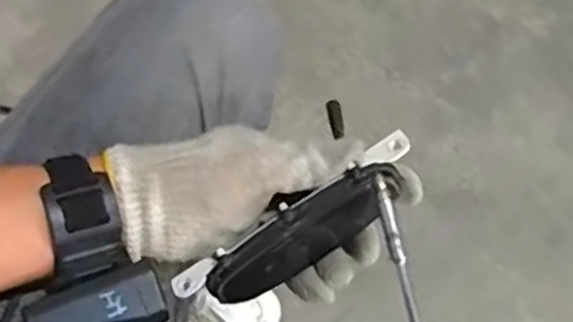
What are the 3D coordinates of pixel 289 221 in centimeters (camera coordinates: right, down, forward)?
(0.2, 3.4, 41.3)

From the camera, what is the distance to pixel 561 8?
91.8cm

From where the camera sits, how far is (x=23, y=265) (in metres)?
0.382

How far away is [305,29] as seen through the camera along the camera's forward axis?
0.897 m

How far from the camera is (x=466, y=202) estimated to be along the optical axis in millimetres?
907

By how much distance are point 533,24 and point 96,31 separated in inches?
24.72

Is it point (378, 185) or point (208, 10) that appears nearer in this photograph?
point (378, 185)

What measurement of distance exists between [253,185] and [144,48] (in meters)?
0.124

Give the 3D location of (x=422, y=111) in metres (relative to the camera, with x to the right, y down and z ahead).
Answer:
(0.173, -0.063, 0.924)

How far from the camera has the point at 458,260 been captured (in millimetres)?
879

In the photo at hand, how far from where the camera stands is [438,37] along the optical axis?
3.059 ft

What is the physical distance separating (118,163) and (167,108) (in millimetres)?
76

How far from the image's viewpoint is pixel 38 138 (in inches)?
17.56

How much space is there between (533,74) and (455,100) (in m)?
0.102

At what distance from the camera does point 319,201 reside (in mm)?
413

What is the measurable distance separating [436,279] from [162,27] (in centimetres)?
54.4

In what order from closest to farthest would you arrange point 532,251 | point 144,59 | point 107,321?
1. point 107,321
2. point 144,59
3. point 532,251

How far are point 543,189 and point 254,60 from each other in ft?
1.767

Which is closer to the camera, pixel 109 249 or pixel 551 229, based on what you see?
pixel 109 249

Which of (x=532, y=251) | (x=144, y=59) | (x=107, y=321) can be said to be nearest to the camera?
(x=107, y=321)

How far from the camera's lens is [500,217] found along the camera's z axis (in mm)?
905

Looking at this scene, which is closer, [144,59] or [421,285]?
[144,59]

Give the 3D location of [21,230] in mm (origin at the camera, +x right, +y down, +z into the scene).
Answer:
(-134, 35, 375)
